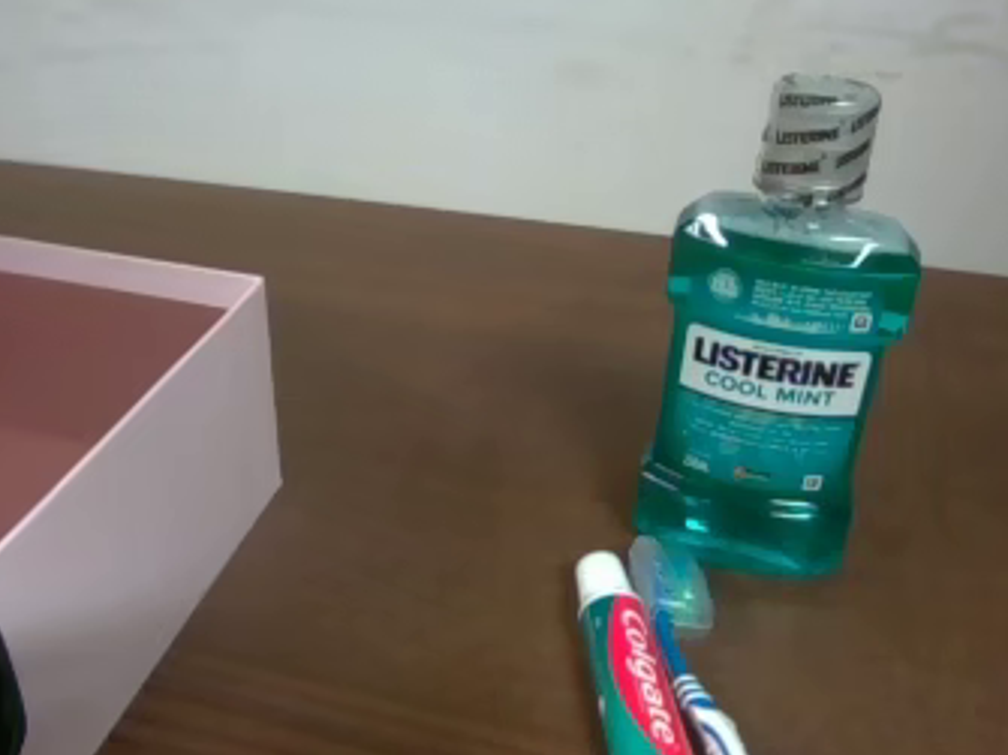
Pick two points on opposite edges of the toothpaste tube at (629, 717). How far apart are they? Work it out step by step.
Actual size ≈ 2.1 cm
Edge pixels: (603, 727), (675, 702)
Size in pixels = sqrt((675 - 603)^2 + (727 - 702)^2) = 76 px
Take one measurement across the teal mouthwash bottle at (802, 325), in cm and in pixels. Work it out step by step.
Actual size ≈ 6.8 cm
Edge pixels: (674, 304), (890, 340)
Size in pixels = sqrt((890 - 674)^2 + (340 - 304)^2) = 219 px
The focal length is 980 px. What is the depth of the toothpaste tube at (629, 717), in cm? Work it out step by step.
Distance from the camera = focal length * actual size / size in pixels = 980 * 2.1 / 76 = 27.1 cm
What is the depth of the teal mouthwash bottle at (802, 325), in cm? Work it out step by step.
Distance from the camera = focal length * actual size / size in pixels = 980 * 6.8 / 219 = 30.4 cm
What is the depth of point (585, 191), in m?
0.624
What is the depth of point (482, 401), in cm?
45.4
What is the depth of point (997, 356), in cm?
50.7
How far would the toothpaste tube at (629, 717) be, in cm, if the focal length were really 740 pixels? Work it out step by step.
Distance from the camera = focal length * actual size / size in pixels = 740 * 2.1 / 76 = 20.4 cm
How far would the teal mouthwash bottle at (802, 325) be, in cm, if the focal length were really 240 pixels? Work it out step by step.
Distance from the camera = focal length * actual size / size in pixels = 240 * 6.8 / 219 = 7.5 cm
